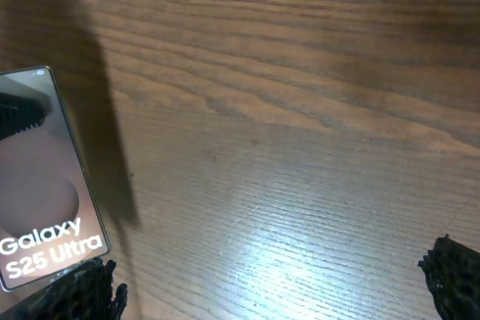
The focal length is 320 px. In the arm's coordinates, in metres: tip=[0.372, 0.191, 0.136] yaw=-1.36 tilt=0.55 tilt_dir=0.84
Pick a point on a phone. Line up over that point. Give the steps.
Phone: at (24, 173)
Where the gripper would land: (327, 211)
Offset right in the picture ≈ -0.224 m
Offset up in the picture ≈ 0.027 m
Picture right, in the arm's axes = (cos(yaw), sin(yaw)) = (cos(-1.36), sin(-1.36)) = (0.209, -0.978)
Picture up, in the arm's axes = (-sin(yaw), cos(yaw)) = (0.978, 0.209)
Move = offset right · picture right + offset up · picture up = -0.224 · (0.209, -0.978) + 0.027 · (0.978, 0.209) = (-0.020, 0.225) m
Target = tip + move = (0.372, 0.191) + (-0.020, 0.225) = (0.352, 0.416) m
Distance to move = √((-0.020)² + 0.225²) = 0.226 m
Lined up already (within 0.02 m)? 0.226 ≥ 0.02, so no
